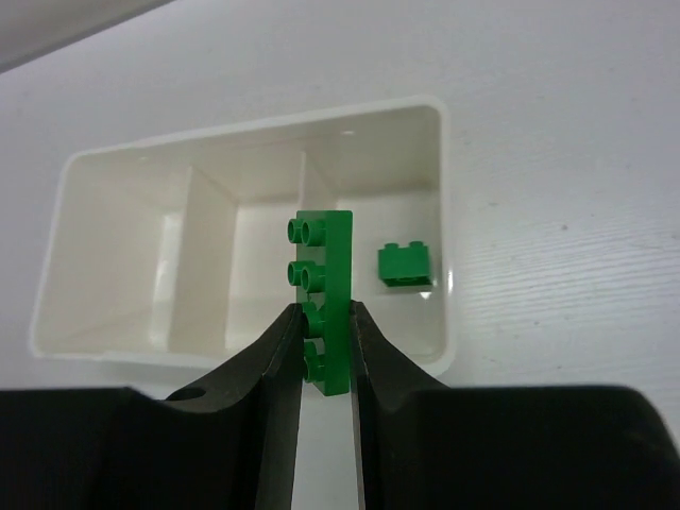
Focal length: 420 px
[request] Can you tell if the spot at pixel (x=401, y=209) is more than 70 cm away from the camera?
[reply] nope
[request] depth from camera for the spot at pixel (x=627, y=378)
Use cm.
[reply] ~24.2 cm
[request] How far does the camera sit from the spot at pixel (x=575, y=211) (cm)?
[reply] ~27.1 cm
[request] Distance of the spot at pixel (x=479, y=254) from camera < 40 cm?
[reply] yep
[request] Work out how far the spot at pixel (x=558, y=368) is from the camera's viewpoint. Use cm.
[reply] ~25.3 cm
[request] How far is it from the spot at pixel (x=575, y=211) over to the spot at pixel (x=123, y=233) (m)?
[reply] ~0.331 m
